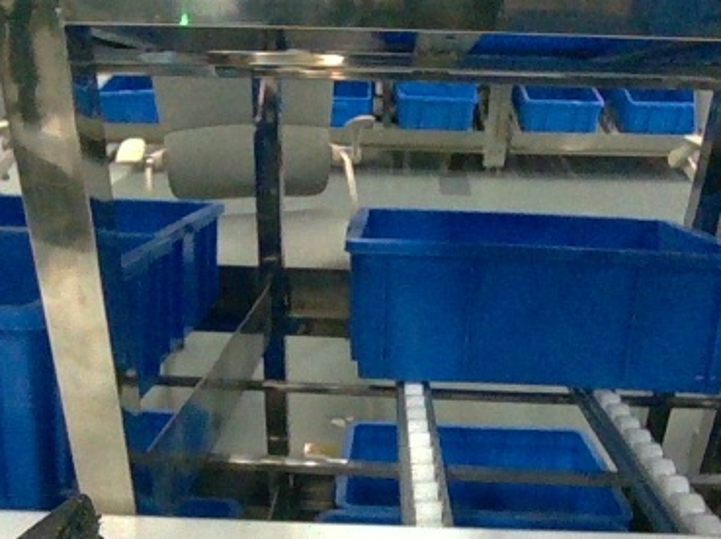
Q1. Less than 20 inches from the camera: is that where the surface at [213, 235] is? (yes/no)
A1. no

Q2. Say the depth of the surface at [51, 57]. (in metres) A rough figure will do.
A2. about 0.40 metres

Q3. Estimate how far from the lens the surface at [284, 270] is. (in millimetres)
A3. about 1212 millimetres

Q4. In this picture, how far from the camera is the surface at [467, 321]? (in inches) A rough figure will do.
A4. about 36 inches

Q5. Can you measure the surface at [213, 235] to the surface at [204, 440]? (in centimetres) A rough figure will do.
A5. about 46 centimetres

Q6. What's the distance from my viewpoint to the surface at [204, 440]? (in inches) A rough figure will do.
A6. about 30 inches

